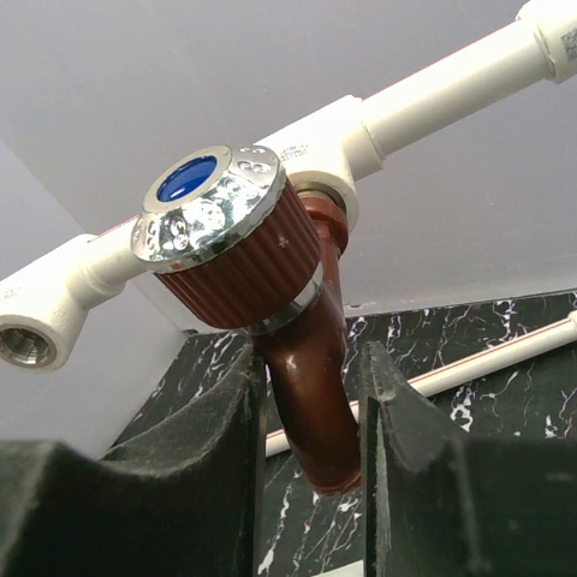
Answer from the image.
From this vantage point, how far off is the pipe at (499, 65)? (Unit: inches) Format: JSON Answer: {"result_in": 8.0}
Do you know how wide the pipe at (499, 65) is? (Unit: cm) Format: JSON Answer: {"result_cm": 2.5}
